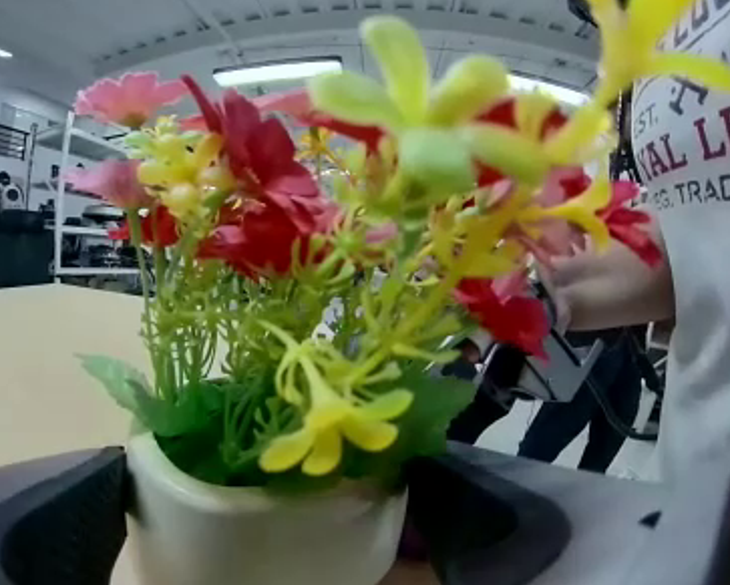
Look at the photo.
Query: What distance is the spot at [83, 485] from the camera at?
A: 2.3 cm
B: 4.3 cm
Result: B
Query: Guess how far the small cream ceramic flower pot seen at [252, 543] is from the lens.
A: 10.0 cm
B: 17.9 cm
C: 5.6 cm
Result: C
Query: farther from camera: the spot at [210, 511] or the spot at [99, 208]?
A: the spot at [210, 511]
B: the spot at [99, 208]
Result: B
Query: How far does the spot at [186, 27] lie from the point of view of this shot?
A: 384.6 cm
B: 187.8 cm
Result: B
